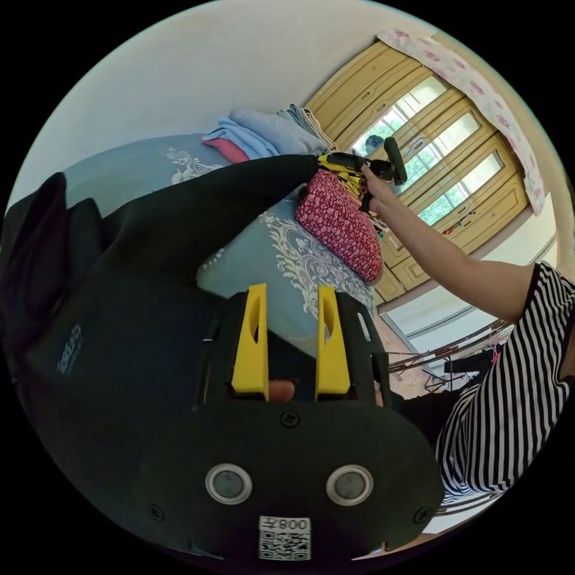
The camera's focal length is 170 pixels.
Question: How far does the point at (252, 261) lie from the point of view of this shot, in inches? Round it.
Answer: 15 inches.

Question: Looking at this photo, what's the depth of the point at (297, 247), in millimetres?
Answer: I'd estimate 512 millimetres.

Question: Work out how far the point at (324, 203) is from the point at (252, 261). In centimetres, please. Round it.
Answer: It comes to 32 centimetres.

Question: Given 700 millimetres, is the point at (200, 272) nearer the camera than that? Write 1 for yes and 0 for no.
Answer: 1

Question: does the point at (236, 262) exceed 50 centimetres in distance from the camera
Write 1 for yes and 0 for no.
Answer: 0

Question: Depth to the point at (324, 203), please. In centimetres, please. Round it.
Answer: Estimated at 50 centimetres.

